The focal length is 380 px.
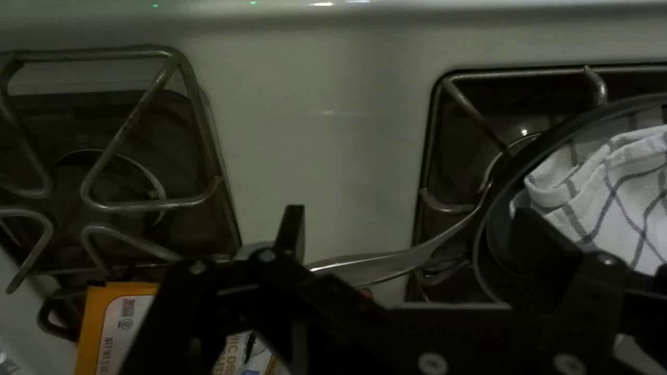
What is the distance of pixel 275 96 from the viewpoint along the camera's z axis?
0.288 m

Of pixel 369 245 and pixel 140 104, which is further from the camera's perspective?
pixel 369 245

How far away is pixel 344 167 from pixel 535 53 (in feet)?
0.546

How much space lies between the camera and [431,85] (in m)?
0.287

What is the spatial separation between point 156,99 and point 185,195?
0.096 m

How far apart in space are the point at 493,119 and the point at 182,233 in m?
0.301

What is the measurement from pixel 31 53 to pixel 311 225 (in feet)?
0.817

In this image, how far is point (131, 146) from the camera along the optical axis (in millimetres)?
315

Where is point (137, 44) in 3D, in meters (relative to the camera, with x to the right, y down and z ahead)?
(-0.134, -0.099, 0.260)

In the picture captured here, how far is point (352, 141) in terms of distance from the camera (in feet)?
1.031

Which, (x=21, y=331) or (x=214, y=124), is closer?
(x=214, y=124)

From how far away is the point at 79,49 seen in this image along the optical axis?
0.854 ft

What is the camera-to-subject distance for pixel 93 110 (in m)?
0.294

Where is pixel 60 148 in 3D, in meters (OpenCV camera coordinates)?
(-0.225, -0.034, 0.313)

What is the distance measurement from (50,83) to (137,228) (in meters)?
0.148

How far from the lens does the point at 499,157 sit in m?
0.330

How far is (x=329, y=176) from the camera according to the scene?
335mm

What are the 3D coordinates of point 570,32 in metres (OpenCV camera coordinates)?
(0.164, -0.110, 0.268)

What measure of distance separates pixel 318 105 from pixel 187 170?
12.9 centimetres

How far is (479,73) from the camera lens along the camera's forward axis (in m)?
0.286
